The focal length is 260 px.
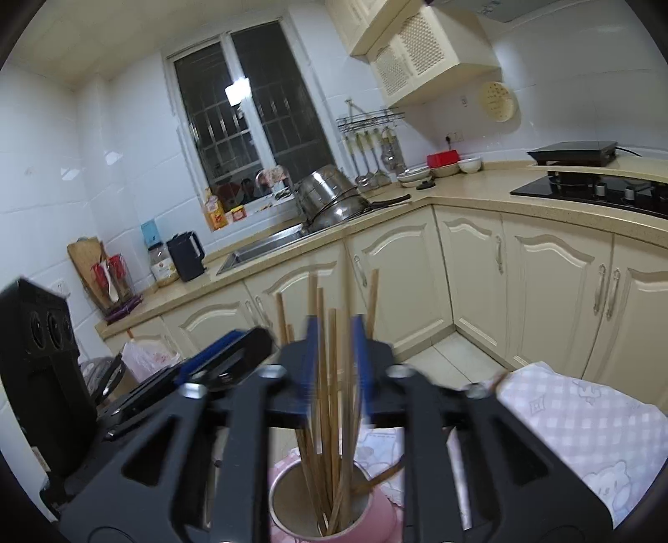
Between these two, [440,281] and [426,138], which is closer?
[440,281]

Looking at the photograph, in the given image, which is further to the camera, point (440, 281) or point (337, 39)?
point (337, 39)

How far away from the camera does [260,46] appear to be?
1.267 m

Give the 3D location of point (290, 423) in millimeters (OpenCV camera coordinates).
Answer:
(-15, 53, 69)

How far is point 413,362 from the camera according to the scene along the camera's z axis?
4.018 ft

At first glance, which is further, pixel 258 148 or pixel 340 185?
pixel 258 148

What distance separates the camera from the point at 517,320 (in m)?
0.759

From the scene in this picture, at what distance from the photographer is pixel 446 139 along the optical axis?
1.501 m

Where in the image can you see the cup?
(376,517)

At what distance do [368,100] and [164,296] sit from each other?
1637 mm

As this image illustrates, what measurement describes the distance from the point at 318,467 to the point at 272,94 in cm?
177.5

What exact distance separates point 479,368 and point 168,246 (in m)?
1.602

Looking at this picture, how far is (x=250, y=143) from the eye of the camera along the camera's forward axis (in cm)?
144.2

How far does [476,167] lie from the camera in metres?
1.284

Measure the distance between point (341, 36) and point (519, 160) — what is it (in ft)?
4.467

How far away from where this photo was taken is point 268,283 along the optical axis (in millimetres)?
983

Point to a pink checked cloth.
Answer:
[585, 426]

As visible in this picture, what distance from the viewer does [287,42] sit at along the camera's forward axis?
50.99 inches

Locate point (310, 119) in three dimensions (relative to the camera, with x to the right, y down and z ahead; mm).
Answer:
(-165, -886, 1488)
